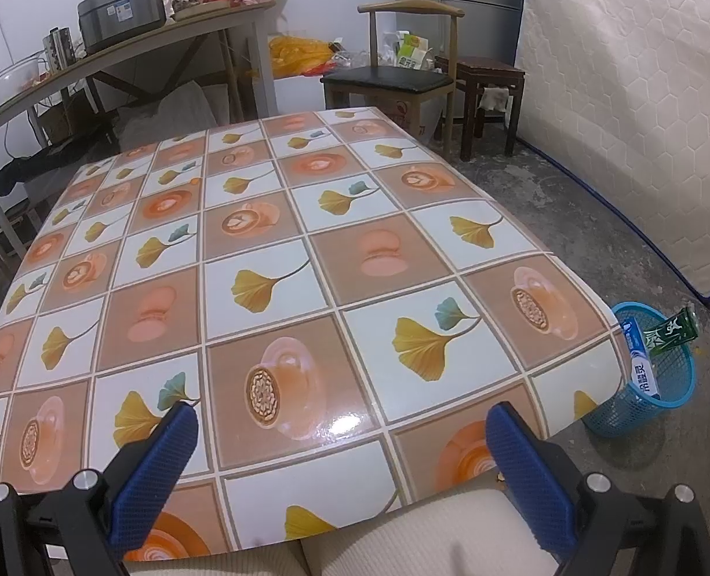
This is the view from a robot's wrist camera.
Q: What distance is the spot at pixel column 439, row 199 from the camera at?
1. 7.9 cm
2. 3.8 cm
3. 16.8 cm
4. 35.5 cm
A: 4.
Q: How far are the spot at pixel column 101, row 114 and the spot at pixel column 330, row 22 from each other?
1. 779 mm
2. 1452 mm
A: 2.
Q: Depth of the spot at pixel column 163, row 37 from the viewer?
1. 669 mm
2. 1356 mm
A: 1.
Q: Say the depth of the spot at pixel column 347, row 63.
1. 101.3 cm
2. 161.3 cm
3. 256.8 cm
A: 2.
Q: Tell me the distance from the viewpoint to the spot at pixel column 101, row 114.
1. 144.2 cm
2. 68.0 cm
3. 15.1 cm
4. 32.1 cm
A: 1.
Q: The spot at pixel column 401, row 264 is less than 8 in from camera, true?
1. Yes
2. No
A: 2.
